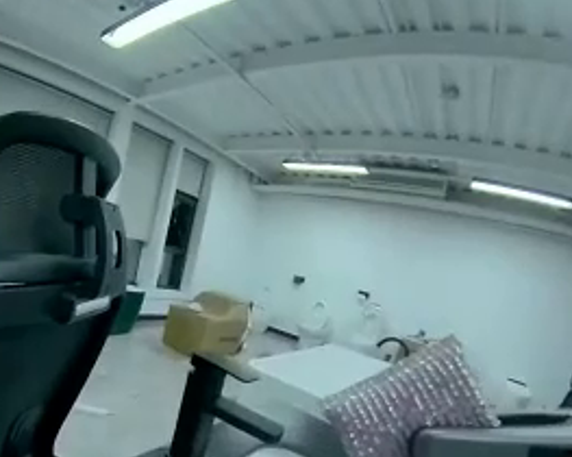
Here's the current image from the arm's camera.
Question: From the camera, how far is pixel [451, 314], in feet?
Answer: Depth: 14.5 feet.

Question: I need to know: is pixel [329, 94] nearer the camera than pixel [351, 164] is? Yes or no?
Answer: Yes

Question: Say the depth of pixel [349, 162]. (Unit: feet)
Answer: 15.3 feet.

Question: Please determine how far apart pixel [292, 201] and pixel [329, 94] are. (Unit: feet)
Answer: The distance is about 7.9 feet.

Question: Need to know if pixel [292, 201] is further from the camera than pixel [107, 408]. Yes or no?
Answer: Yes

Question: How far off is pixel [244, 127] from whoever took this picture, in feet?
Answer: Somewhere near 14.8 feet.

